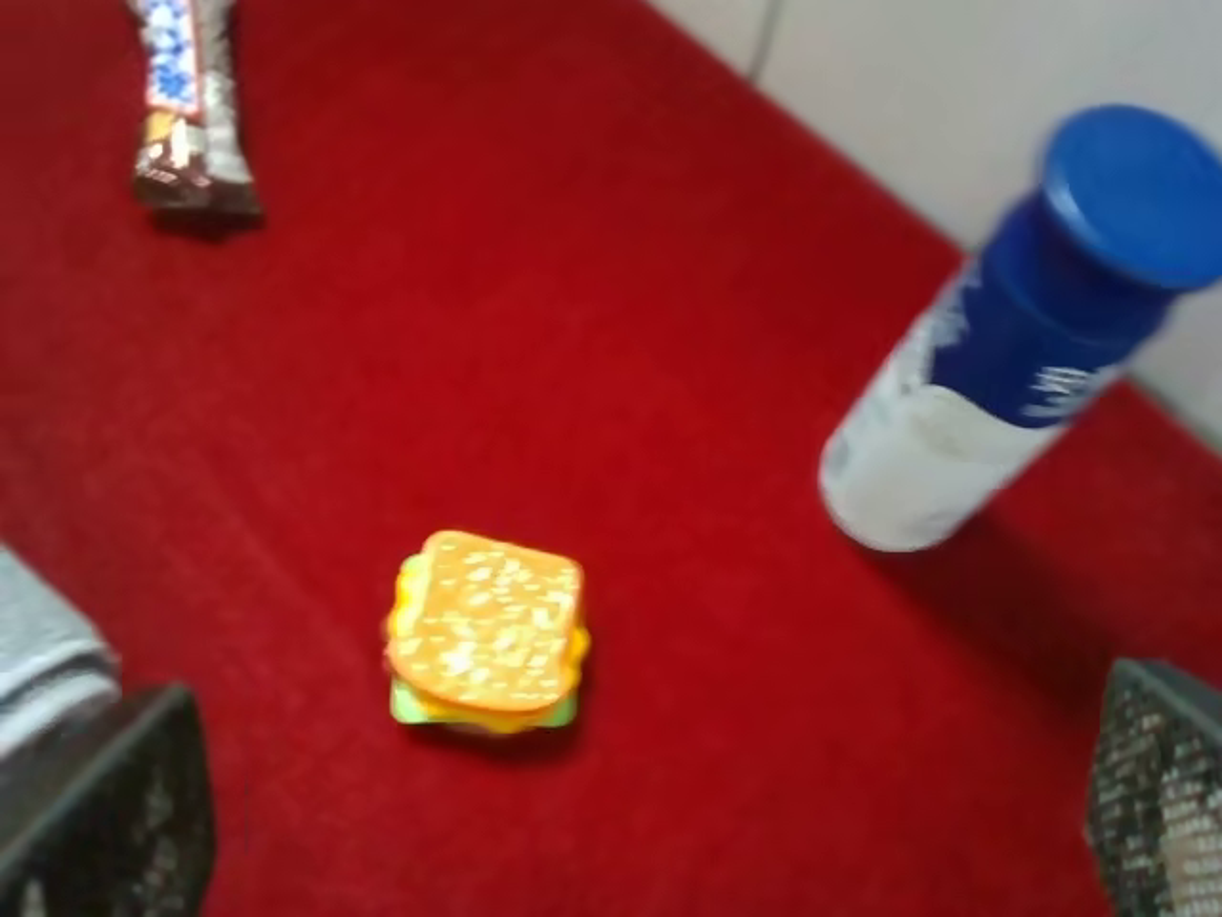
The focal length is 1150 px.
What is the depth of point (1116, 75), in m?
0.383
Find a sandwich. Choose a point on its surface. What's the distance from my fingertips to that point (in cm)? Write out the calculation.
Where the fingertips would meet: at (651, 761), depth: about 12.0 cm
Sandwich: at (485, 629), depth: about 33.8 cm
Forward = object depth - fingertip depth = 33.8 - 12.0 = 21.8 cm
Right of the fingertips: about -4.0 cm
Down from the fingertips: about 1.8 cm
Total distance = sqrt(forward^2 + right^2 + down^2) = sqrt(21.8^2 + (-4.0)^2 + 1.8^2) = 22.2 cm
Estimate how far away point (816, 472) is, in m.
0.406
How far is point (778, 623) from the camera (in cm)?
38.1
